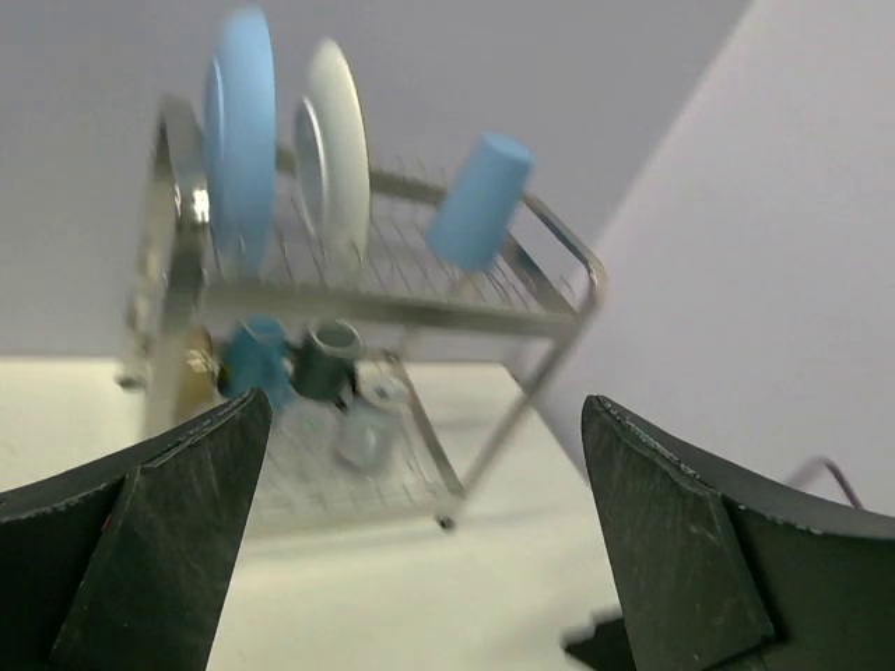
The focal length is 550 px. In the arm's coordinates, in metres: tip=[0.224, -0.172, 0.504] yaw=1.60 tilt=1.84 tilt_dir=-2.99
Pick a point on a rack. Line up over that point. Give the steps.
Rack: at (392, 304)
Where the gripper would land: below the picture
Gap right in the picture ~ 0.016 m
Gap up in the picture ~ 0.263 m
Picture right, in the arm's axes = (cos(yaw), sin(yaw)) = (cos(1.60), sin(1.60)) = (-0.029, 1.000)
Picture up, in the arm's axes = (-sin(yaw), cos(yaw)) = (-1.000, -0.029)
Move = gap right * picture right + gap up * picture up = 0.016 * (-0.029, 1.000) + 0.263 * (-1.000, -0.029) = (-0.263, 0.008) m
Target = tip + move = (0.224, -0.172) + (-0.263, 0.008) = (-0.039, -0.164) m
Distance to move = sqrt((-0.263)**2 + 0.008**2) = 0.263 m
Already lined up (within 0.02 m)? 0.263 >= 0.02, so no
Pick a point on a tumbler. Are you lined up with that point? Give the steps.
Tumbler: at (478, 201)
Where the gripper would land: below the picture
Gap right in the picture ~ 0.074 m
Gap up in the picture ~ 0.434 m
Picture right, in the arm's axes = (cos(yaw), sin(yaw)) = (cos(1.60), sin(1.60)) = (-0.029, 1.000)
Picture up, in the arm's axes = (-sin(yaw), cos(yaw)) = (-1.000, -0.029)
Move = gap right * picture right + gap up * picture up = 0.074 * (-0.029, 1.000) + 0.434 * (-1.000, -0.029) = (-0.436, 0.061) m
Target = tip + move = (0.224, -0.172) + (-0.436, 0.061) = (-0.212, -0.111) m
Distance to move = sqrt((-0.436)**2 + 0.061**2) = 0.440 m
Lined up (within 0.02 m)? 0.440 >= 0.02, so no
